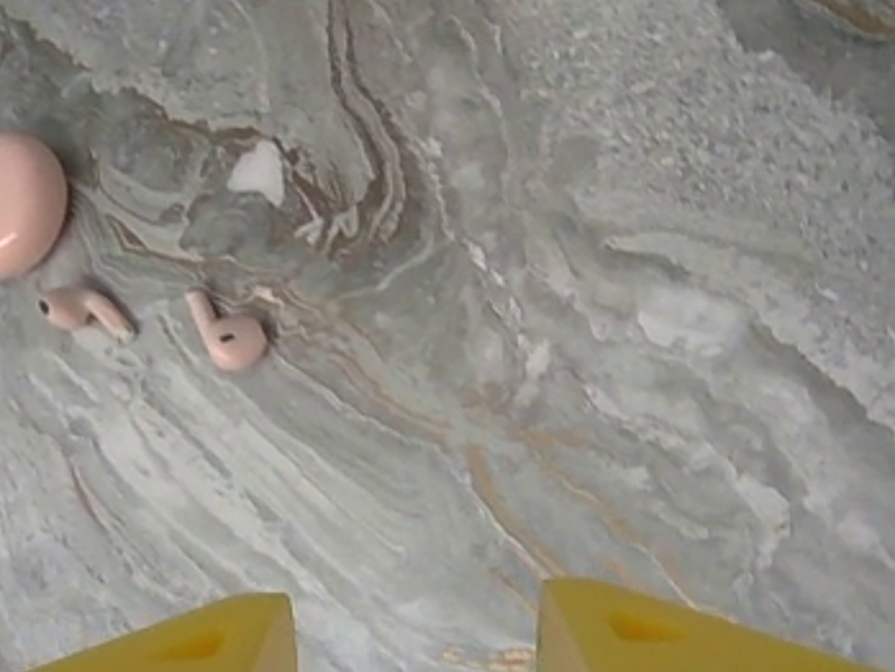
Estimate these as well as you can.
In this image, the depth of the pale pink earbud near [73, 309] is roughly 12.1 inches.
Laterally, the pale pink earbud near [73, 309] lies away from the gripper tips by 4.1 inches to the left.
